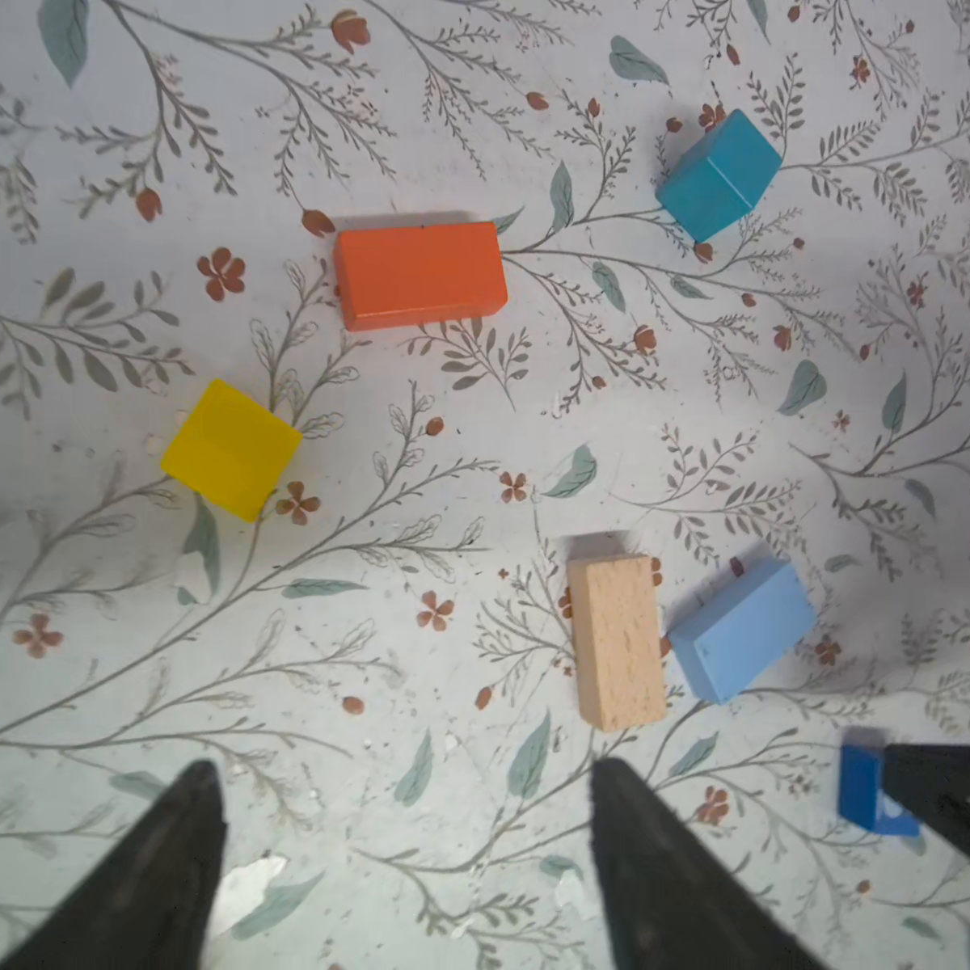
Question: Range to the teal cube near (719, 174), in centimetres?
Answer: 22.0 centimetres.

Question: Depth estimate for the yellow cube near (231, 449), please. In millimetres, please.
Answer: 160 millimetres.

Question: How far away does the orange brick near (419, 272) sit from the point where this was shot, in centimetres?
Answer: 19.6 centimetres.

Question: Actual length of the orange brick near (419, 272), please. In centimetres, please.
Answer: 6.1 centimetres.

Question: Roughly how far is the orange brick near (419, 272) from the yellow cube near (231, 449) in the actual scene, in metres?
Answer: 0.090 metres.

